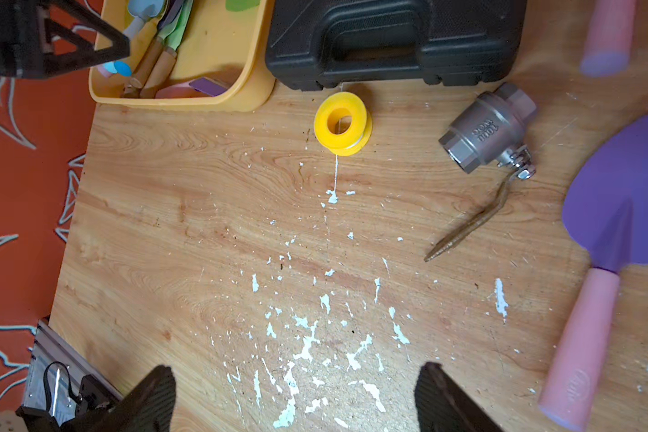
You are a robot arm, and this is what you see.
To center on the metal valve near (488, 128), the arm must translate right.
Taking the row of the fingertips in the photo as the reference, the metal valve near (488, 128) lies above it.
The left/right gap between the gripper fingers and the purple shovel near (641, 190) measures 9.7 inches to the right.
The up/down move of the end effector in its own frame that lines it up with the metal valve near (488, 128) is 1.3 inches up.
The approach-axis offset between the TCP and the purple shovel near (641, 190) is 5.5 inches.
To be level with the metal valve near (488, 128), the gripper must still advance 7.0 inches.
